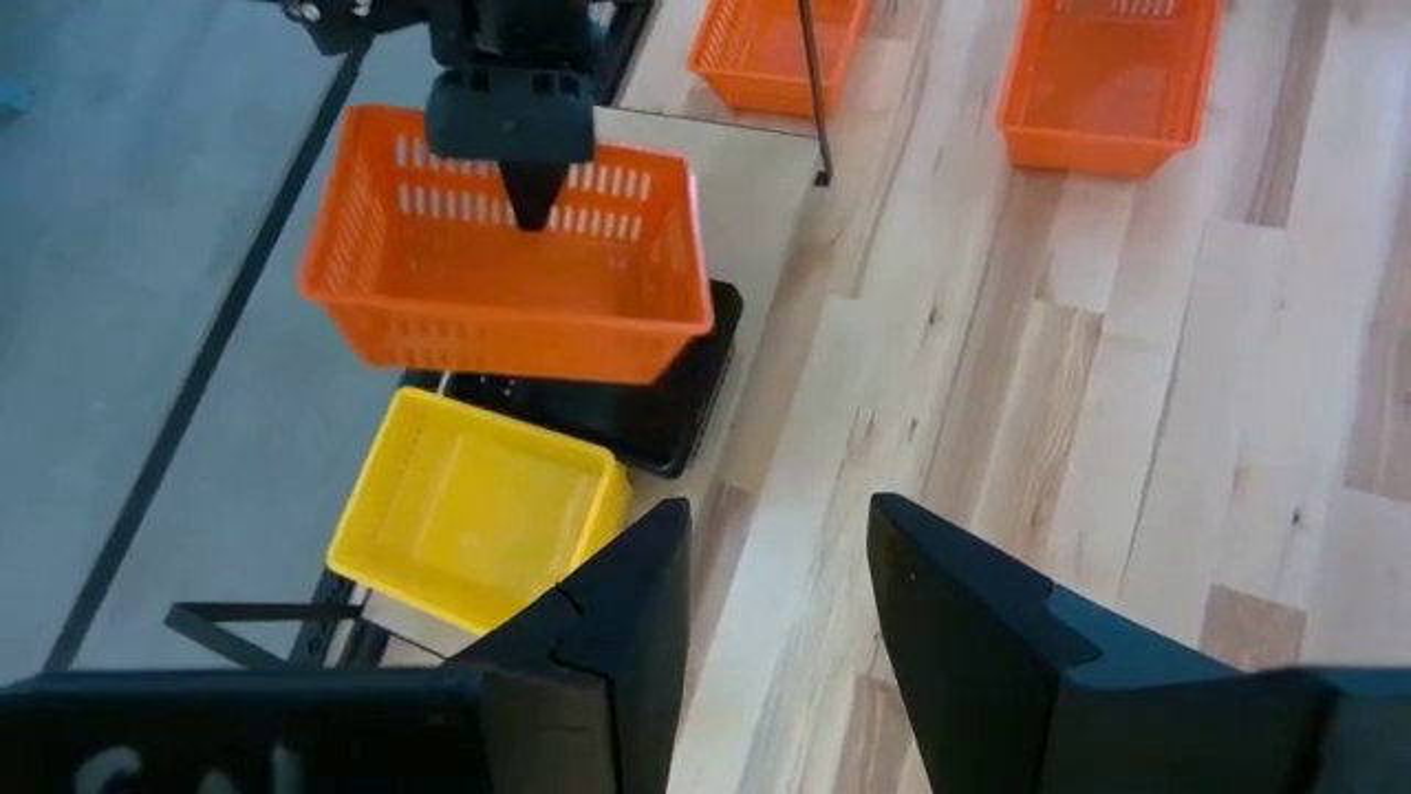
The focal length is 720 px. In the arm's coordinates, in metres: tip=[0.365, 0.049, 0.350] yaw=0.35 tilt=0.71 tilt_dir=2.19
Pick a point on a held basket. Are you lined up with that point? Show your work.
Held basket: pixel (512, 252)
Spot straight below the gripper: (863, 619)
Gap right in the picture ≈ -0.156 m
Gap up in the picture ≈ 0.172 m
Picture right, in the arm's axes = (cos(yaw), sin(yaw)) = (cos(0.35), sin(0.35)) = (0.939, 0.343)
Picture up, in the arm's axes = (-sin(yaw), cos(yaw)) = (-0.343, 0.939)
Move = gap right × picture right + gap up × picture up = -0.156 × (0.939, 0.343) + 0.172 × (-0.343, 0.939) = (-0.205, 0.108) m
Target = tip + move = (0.365, 0.049) + (-0.205, 0.108) = (0.160, 0.157) m
Distance to move = √((-0.205)² + 0.108²) = 0.232 m
Lined up (within 0.02 m)? 0.232 ≥ 0.02, so no
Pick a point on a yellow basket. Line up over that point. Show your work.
Yellow basket: pixel (477, 506)
Spot straight below the gripper: (863, 619)
Gap right in the picture ≈ -0.234 m
Gap up in the picture ≈ 0.068 m
Picture right, in the arm's axes = (cos(yaw), sin(yaw)) = (cos(0.35), sin(0.35)) = (0.939, 0.343)
Picture up, in the arm's axes = (-sin(yaw), cos(yaw)) = (-0.343, 0.939)
Move = gap right × picture right + gap up × picture up = -0.234 × (0.939, 0.343) + 0.068 × (-0.343, 0.939) = (-0.243, -0.016) m
Target = tip + move = (0.365, 0.049) + (-0.243, -0.016) = (0.122, 0.033) m
Distance to move = √((-0.243)² + (-0.016)²) = 0.244 m
Lined up before moving (within 0.02 m)? 0.244 ≥ 0.02, so no
